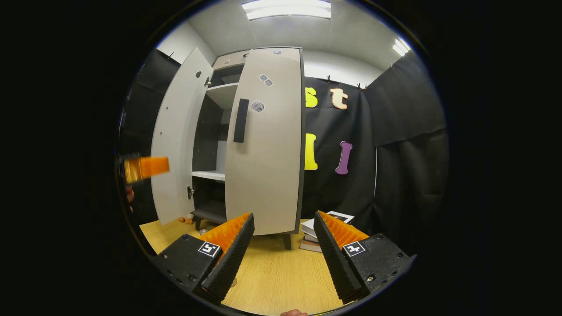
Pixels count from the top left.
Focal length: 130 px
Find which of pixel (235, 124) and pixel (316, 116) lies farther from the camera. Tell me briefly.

That's pixel (316, 116).

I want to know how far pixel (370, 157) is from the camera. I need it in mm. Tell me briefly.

964 mm.

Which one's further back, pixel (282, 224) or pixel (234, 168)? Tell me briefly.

That would be pixel (282, 224).

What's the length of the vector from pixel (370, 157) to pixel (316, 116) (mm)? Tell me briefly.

Approximately 628 mm.

